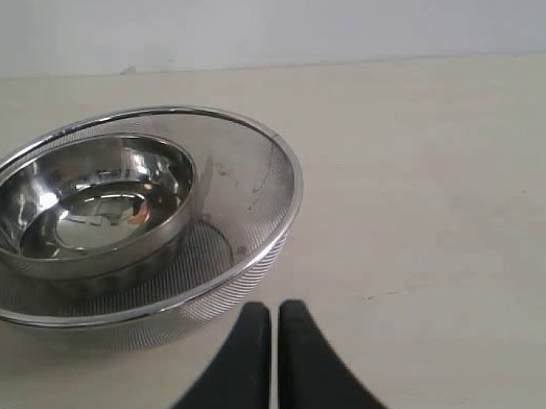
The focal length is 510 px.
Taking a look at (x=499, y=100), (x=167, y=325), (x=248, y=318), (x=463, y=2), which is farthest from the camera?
(x=463, y=2)

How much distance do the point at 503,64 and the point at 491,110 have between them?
12.5 centimetres

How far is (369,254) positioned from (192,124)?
0.17 metres

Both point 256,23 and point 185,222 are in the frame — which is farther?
point 256,23

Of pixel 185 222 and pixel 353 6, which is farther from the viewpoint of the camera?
pixel 353 6

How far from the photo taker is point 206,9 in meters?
0.62

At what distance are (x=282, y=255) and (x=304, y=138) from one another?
17.2 centimetres

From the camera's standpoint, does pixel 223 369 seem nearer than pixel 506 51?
Yes

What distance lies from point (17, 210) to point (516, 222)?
1.192 feet

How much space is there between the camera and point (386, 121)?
0.53 m

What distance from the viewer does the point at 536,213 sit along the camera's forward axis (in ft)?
1.31

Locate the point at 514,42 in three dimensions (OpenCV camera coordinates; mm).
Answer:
(297, -200, 635)

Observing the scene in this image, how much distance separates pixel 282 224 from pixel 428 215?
0.17m

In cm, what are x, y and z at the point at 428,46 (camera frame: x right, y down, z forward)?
(19.4, -19.7, 64.2)

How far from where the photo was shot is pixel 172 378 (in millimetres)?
305

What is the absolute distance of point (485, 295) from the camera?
338mm

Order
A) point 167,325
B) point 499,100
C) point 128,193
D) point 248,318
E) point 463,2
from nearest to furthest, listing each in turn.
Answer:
1. point 248,318
2. point 167,325
3. point 128,193
4. point 499,100
5. point 463,2

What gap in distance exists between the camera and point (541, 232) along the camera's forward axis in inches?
15.07

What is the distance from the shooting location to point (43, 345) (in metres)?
0.33

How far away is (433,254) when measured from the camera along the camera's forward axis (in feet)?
1.22

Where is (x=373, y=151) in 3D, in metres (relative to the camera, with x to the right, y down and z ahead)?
(0.095, -0.050, 0.488)

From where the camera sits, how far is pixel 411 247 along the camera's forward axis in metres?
0.38

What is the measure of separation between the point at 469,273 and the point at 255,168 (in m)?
0.17
